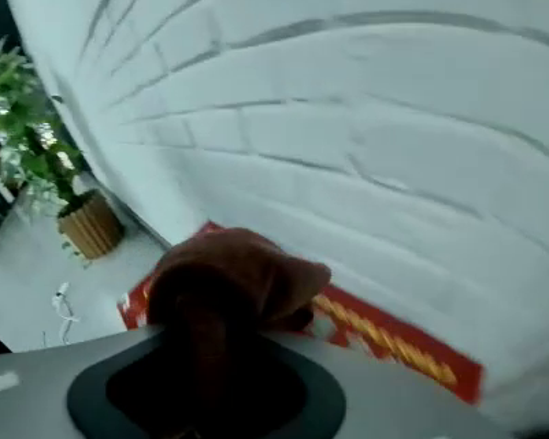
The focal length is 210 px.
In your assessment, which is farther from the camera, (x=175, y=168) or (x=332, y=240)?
(x=175, y=168)

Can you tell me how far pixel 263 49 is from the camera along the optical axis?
167 millimetres

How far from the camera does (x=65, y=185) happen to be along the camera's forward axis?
820mm

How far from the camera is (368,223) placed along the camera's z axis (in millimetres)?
216

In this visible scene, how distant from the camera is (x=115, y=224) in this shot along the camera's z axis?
1.156 meters

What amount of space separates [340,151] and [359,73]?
2.71 inches

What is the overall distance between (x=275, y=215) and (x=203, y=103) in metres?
0.189

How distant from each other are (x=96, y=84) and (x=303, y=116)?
653 millimetres

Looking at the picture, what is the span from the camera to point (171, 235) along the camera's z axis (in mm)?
800

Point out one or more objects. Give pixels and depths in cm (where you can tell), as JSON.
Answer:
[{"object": "dark brown cloth", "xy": [241, 278], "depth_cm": 9.5}, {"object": "box", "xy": [400, 352]}]

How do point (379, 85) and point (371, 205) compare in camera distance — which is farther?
point (371, 205)

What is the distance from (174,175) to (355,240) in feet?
1.333

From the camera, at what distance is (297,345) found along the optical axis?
8.2 centimetres

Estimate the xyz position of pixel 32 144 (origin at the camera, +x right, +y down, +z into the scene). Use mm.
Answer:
(-1270, -454, 596)

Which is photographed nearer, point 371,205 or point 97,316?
point 371,205

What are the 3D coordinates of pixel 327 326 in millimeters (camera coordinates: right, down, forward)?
(51, 93, 175)

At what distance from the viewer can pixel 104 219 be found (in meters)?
1.056

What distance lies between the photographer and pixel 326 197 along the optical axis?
0.759 feet
